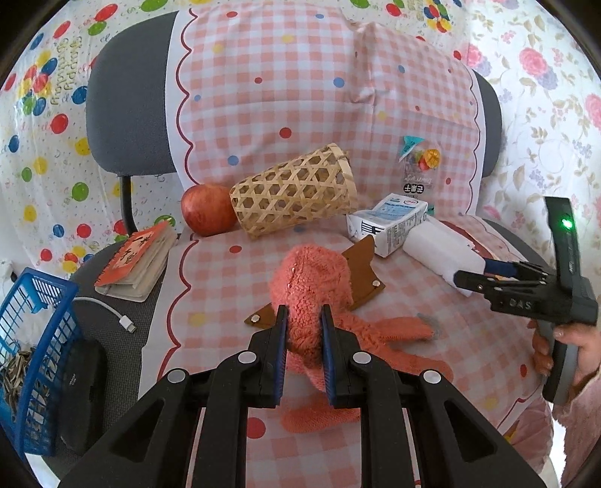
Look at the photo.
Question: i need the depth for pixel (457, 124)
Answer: about 12.3 inches

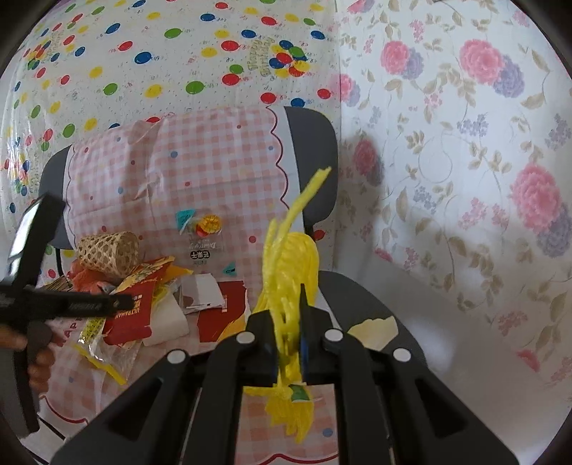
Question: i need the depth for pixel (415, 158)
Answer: about 16.7 inches

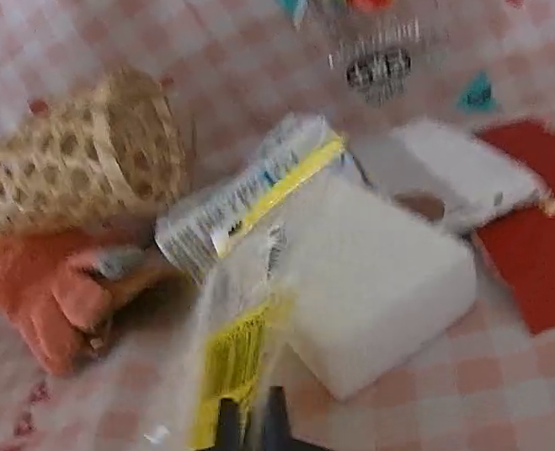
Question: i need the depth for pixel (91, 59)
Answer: about 12.5 inches

